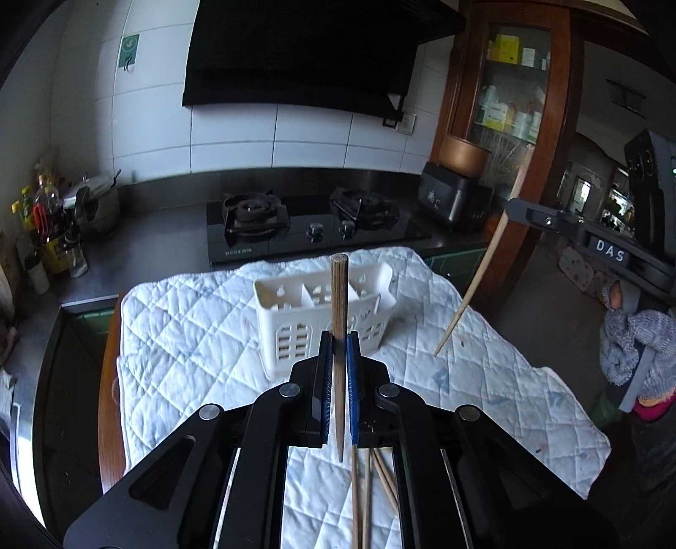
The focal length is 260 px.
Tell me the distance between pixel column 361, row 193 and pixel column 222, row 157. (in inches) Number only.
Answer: 22.6
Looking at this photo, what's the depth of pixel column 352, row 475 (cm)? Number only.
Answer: 24.7
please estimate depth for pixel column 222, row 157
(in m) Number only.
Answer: 0.851
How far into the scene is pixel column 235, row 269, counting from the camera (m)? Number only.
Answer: 0.583
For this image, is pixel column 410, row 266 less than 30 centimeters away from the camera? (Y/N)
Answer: N
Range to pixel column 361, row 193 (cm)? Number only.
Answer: 103.4
